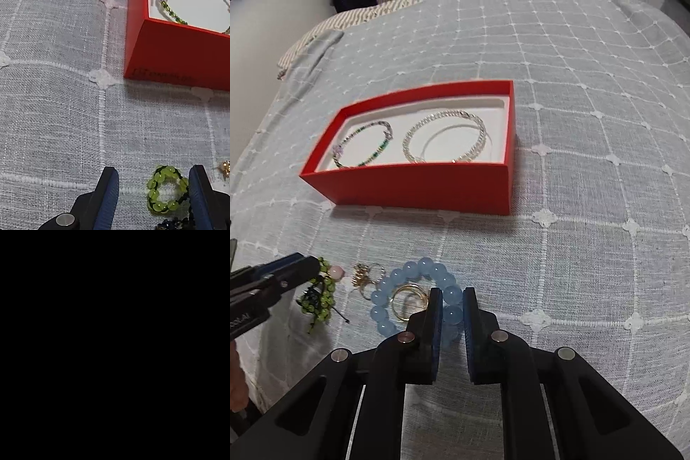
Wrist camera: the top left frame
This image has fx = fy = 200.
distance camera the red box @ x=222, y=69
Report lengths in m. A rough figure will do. 0.14 m
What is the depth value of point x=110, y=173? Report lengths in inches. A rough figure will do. 4 in
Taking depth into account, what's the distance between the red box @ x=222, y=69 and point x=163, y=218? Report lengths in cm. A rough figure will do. 10 cm
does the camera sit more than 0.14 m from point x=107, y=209 no
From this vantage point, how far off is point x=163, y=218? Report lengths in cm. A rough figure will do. 12 cm
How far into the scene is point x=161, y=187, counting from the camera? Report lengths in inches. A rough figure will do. 5 in
